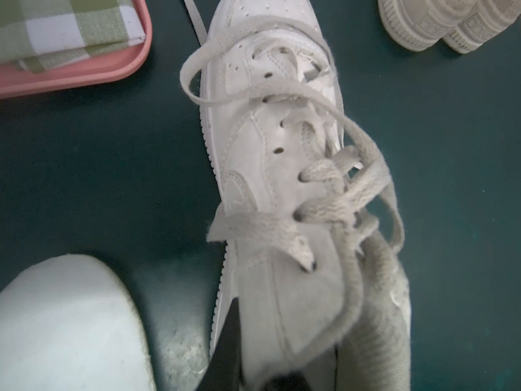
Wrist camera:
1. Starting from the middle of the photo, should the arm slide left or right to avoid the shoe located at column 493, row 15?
Left
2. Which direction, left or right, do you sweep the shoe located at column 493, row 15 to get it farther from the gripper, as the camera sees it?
Right
